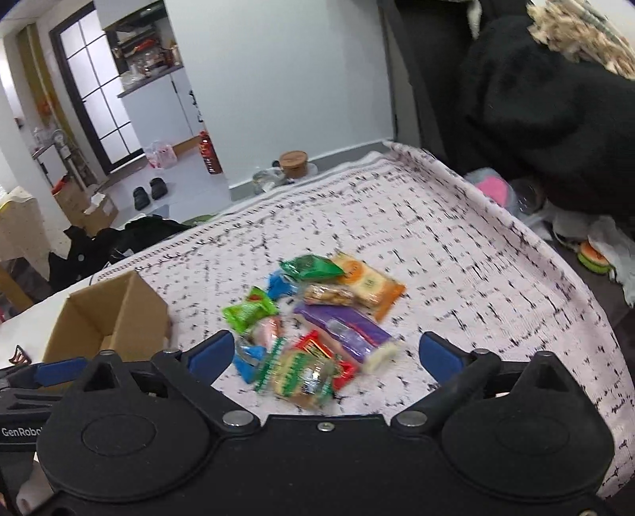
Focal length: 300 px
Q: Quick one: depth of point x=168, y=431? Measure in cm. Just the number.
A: 4.6
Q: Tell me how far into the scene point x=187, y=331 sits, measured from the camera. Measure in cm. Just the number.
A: 34.9
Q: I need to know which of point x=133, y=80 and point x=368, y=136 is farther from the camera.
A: point x=133, y=80
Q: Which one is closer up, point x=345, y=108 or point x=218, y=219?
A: point x=218, y=219
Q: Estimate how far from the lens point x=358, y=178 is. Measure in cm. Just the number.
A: 48.5
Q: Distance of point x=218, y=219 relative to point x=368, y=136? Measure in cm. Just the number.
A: 118.6
